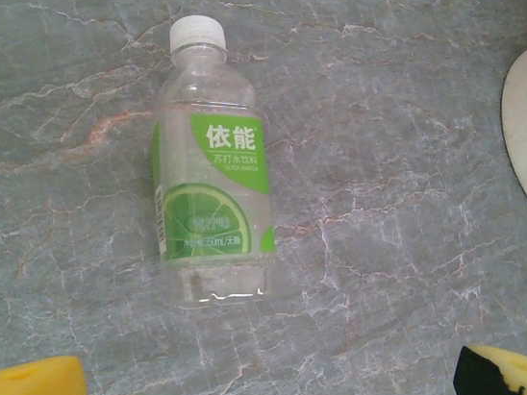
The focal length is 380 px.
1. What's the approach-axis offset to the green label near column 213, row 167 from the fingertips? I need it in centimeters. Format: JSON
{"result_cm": 11.0}
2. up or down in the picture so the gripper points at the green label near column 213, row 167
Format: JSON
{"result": "up"}
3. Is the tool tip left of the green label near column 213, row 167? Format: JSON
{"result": false}
